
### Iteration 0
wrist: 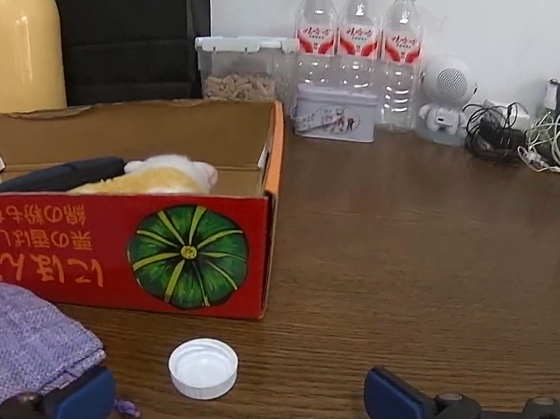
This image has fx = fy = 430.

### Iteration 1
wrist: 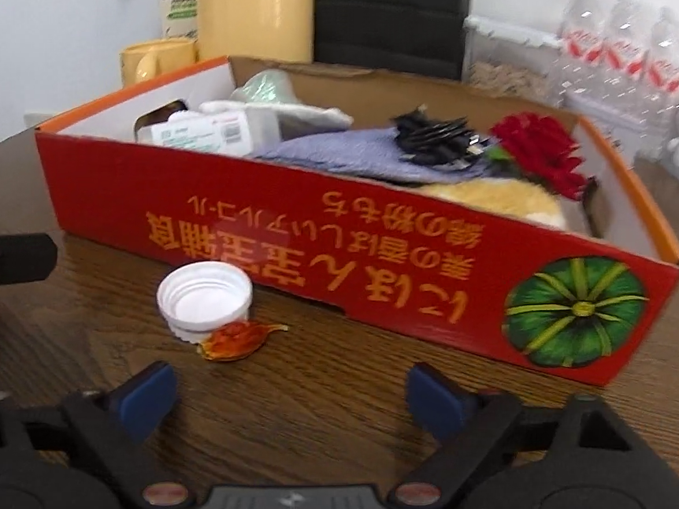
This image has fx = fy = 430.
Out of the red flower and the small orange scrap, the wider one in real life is the red flower.
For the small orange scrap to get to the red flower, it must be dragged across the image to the right.
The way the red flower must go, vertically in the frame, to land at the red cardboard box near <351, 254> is down.
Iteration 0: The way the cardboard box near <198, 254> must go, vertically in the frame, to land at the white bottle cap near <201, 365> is down.
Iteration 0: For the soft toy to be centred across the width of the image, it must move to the right.
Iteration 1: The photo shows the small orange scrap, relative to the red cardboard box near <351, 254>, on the left.
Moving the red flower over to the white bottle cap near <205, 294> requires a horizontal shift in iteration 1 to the left.
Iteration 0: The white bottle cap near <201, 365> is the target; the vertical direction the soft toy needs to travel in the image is down.
